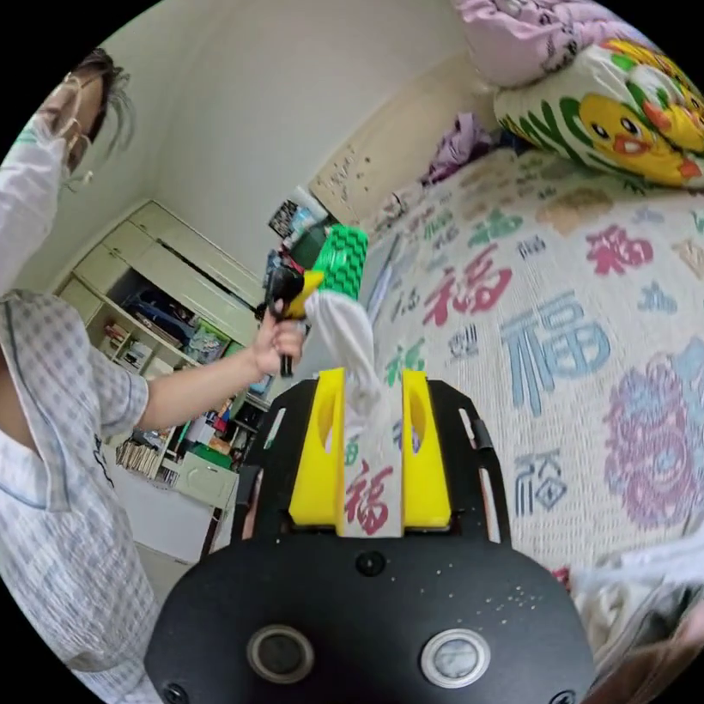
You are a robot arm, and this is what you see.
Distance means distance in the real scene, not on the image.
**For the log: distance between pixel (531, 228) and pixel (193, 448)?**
around 2.625 metres

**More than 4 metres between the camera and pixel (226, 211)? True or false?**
false

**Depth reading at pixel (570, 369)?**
around 0.200 metres

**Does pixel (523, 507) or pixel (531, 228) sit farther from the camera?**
pixel (531, 228)

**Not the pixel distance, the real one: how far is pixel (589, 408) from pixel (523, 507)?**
around 0.122 metres

